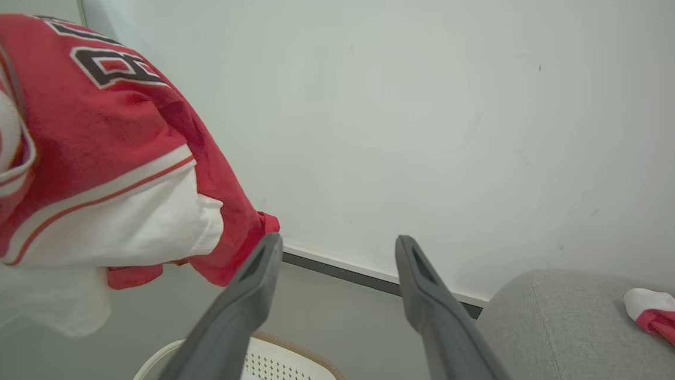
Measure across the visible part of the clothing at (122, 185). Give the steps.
Actual size ≈ 17.3 cm
Edges: (122, 45), (122, 288)
Size in the image = 288 − 45 = 243 px
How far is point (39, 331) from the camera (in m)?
0.648
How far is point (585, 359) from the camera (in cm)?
27.3
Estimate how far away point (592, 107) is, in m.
0.491
